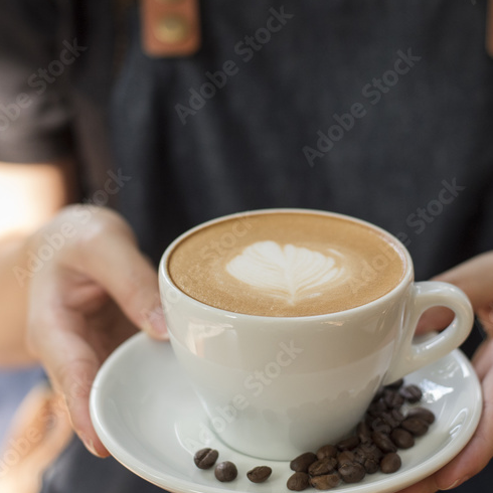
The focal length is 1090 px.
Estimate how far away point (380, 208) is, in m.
0.606
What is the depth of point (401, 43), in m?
0.583
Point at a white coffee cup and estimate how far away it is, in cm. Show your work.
Pixel: (304, 357)
Edges: (189, 375), (470, 327)
Apparent size = √((470 - 189)² + (375 - 327)²) = 285 px
Real size ≈ 11.1 cm
Distance = focal length × real size / apparent size = 1090 × 11.1 / 285 = 42.5 cm
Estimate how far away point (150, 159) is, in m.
0.591
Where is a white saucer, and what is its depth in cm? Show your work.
Pixel: (180, 427)
Edges: (93, 421), (464, 442)
Apparent size = √((464 - 93)² + (442 - 421)²) = 372 px
Real size ≈ 15.0 cm
Distance = focal length × real size / apparent size = 1090 × 15.0 / 372 = 44.0 cm
